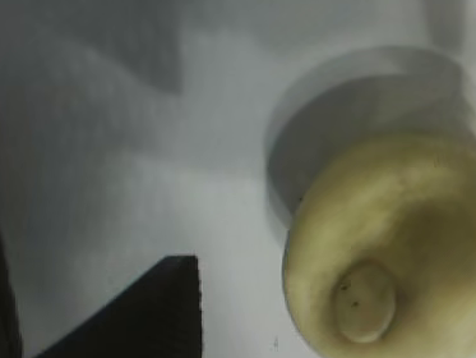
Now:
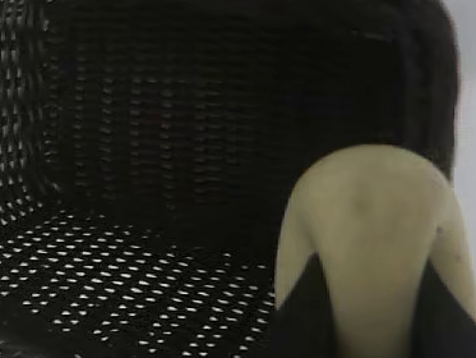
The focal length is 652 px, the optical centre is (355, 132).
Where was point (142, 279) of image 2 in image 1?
out of view
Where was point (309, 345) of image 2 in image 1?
on the gripper
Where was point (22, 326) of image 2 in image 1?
out of view
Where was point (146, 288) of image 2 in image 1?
out of view
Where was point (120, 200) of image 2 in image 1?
out of view
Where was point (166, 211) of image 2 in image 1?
out of view
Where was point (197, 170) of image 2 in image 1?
out of view
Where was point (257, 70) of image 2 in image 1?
out of view
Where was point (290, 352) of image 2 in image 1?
on the gripper
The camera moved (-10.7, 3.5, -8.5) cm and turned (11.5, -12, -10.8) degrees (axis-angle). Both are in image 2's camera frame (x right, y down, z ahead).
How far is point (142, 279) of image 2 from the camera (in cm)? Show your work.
Match in image 1: out of view, so can't triangulate
Depth ≈ 32.6 cm
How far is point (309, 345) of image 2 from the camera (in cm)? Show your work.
Match in image 1: it moves with the camera, so can't triangulate
Depth ≈ 8.4 cm
